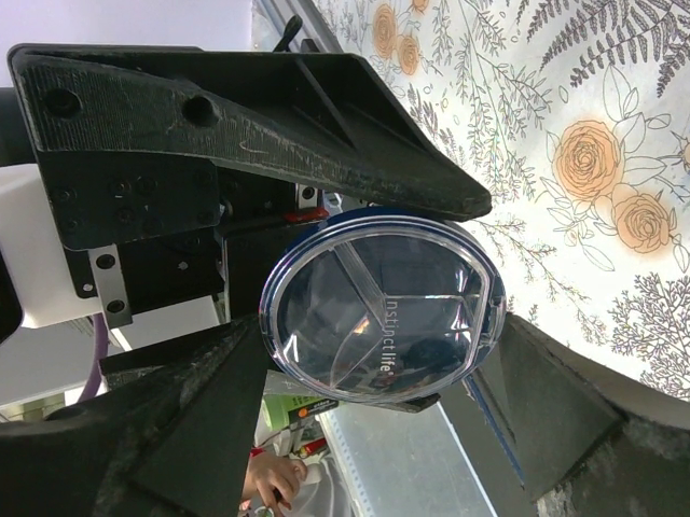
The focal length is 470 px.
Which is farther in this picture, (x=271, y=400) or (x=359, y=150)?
(x=271, y=400)

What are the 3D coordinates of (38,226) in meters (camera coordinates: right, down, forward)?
(-0.102, -0.011, 0.164)

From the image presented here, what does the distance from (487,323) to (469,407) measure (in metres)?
0.249

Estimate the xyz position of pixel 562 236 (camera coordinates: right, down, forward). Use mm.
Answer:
(118, -12, 243)

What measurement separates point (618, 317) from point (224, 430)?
200mm

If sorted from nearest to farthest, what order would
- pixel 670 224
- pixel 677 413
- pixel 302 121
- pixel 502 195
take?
pixel 677 413 → pixel 302 121 → pixel 670 224 → pixel 502 195

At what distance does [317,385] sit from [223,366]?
4.8 cm

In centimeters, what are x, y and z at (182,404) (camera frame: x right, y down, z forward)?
(-2.9, 2.6, 8.6)

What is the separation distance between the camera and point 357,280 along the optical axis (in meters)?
0.133

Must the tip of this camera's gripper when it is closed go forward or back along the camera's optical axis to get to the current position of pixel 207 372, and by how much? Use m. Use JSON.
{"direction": "back", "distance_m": 0.050}

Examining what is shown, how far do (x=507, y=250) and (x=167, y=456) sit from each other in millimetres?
247

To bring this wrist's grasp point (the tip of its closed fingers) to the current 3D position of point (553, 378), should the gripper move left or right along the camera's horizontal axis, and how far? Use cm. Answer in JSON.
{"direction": "right", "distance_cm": 3.0}

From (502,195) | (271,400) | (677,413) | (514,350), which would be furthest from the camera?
(271,400)

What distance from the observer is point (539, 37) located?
0.756 feet

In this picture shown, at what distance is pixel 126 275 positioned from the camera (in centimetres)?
18.1

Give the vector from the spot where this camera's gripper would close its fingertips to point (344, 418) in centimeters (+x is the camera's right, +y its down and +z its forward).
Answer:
(-1.2, 21.5, 53.5)

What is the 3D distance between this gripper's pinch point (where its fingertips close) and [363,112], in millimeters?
72

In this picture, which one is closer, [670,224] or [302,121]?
[302,121]

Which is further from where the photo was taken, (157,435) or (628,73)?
(628,73)

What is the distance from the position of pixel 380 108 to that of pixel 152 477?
0.410 ft

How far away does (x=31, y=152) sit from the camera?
202 mm

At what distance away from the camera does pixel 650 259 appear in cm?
19.8

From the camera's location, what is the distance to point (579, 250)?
0.770ft

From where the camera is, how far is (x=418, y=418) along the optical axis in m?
0.450

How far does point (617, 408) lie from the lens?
0.068 m

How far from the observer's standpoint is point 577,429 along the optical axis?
8.1cm

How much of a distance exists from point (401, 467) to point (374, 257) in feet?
1.521
